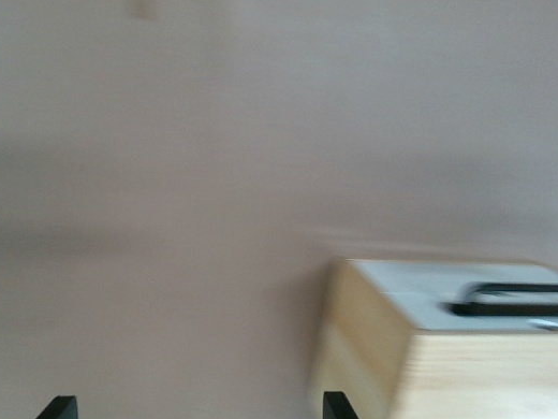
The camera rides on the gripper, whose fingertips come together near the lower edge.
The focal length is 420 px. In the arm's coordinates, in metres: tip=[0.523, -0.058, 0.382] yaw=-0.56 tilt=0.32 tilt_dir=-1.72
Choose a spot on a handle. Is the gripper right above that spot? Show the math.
Handle: at (517, 309)
Going straight down, the gripper lands at: (179, 182)
Error right in the picture ≈ 0.358 m
Error up in the picture ≈ -0.120 m
Picture right, in the arm's axes = (cos(yaw), sin(yaw)) = (cos(-0.56), sin(-0.56)) = (0.847, -0.531)
Picture up, in the arm's axes = (-sin(yaw), cos(yaw)) = (0.531, 0.847)
Move = error right × picture right + error up × picture up = 0.358 × (0.847, -0.531) + (-0.120) × (0.531, 0.847) = (0.240, -0.292) m
Target = tip + move = (0.523, -0.058) + (0.240, -0.292) = (0.763, -0.350) m
Distance to move = √(0.240² + (-0.292)²) = 0.378 m
Lined up (within 0.02 m)? 0.378 ≥ 0.02, so no
